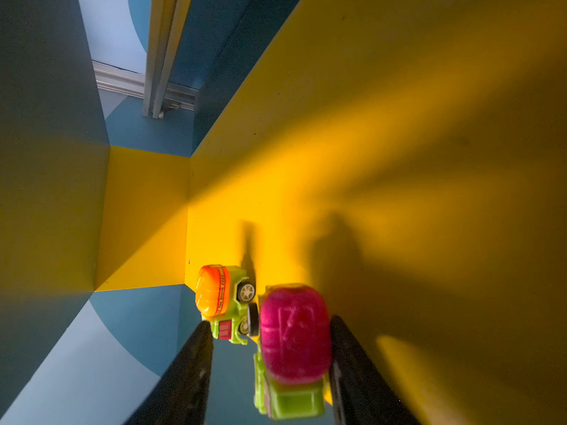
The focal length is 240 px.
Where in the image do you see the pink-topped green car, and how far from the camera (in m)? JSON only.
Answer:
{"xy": [296, 332], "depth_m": 0.089}

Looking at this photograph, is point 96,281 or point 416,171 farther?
point 96,281

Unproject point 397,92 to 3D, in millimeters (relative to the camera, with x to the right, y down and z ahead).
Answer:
(39, -39, 86)

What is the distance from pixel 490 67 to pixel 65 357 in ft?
2.061

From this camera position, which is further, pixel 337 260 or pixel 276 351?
pixel 337 260

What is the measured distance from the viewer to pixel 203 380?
0.082 metres

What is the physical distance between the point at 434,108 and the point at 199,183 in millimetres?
311

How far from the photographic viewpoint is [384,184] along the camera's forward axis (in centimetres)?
9.2

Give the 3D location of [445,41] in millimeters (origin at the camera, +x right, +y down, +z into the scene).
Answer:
(48, -48, 73)

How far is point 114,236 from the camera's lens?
326 millimetres

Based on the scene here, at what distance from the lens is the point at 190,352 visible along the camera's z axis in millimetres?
74

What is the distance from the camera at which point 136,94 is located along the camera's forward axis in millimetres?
449

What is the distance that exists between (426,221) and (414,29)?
59 mm

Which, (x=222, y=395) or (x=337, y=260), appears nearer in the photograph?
(x=337, y=260)

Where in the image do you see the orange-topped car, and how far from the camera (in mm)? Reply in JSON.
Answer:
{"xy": [216, 294], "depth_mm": 153}

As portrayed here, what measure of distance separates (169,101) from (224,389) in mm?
477

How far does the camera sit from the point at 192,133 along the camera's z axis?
0.504 metres

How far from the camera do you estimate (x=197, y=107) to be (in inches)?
18.09

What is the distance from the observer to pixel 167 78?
365mm
